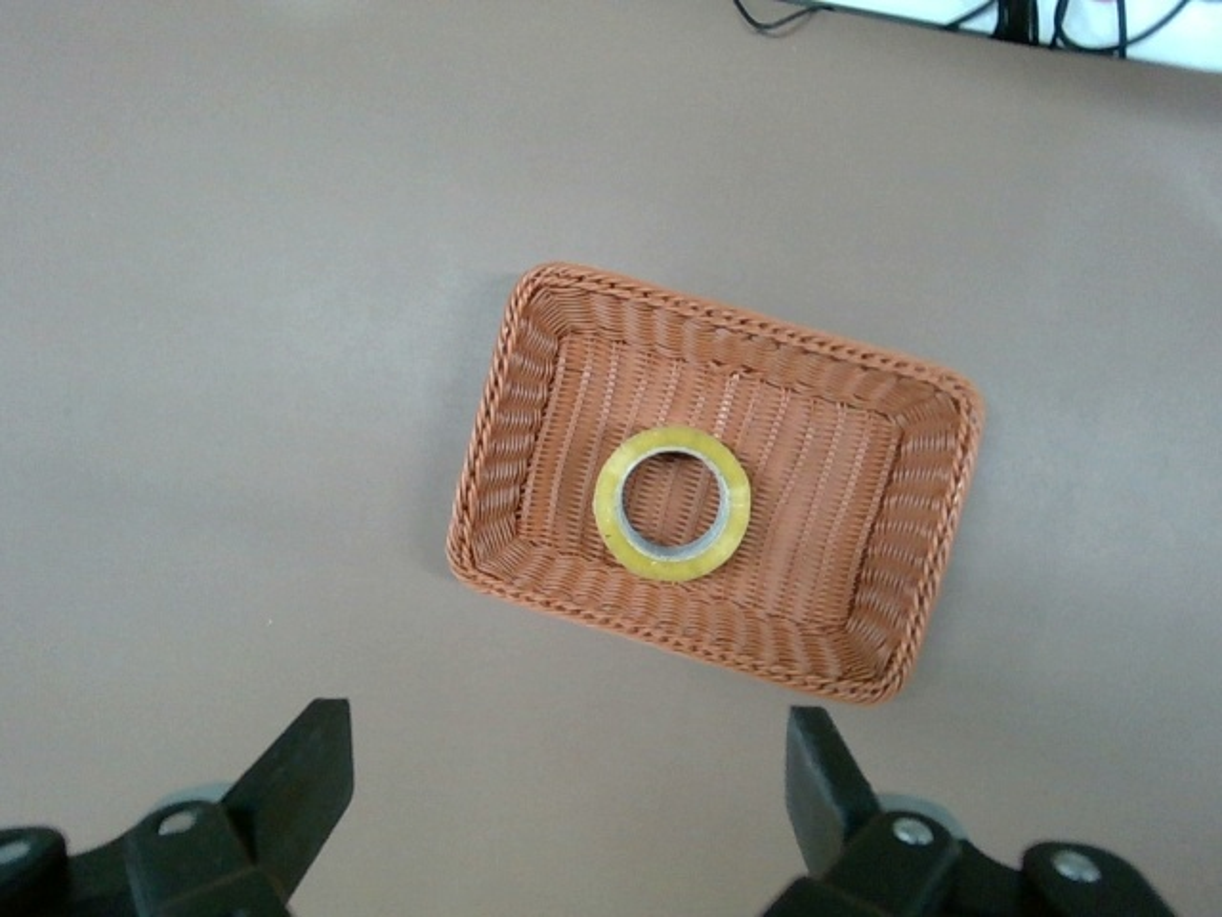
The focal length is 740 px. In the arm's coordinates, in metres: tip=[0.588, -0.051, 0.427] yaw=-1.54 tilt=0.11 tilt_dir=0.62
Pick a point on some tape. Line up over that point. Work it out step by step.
Tape: at (655, 562)
Where the gripper would land: (638, 550)
Error right in the picture ≈ 0.013 m
Error up in the picture ≈ -0.009 m
Picture right, in the arm's axes = (cos(yaw), sin(yaw)) = (cos(-1.54), sin(-1.54)) = (0.031, -1.000)
Picture up, in the arm's axes = (-sin(yaw), cos(yaw)) = (1.000, 0.031)
Move = error right × picture right + error up × picture up = 0.013 × (0.031, -1.000) + (-0.009) × (1.000, 0.031) = (-0.009, -0.013) m
New position = tip + move = (0.588, -0.051) + (-0.009, -0.013) = (0.579, -0.064) m
Distance to move = √((-0.009)² + (-0.013)²) = 0.016 m
Lined up before moving (within 0.02 m)? 0.016 < 0.02, so yes
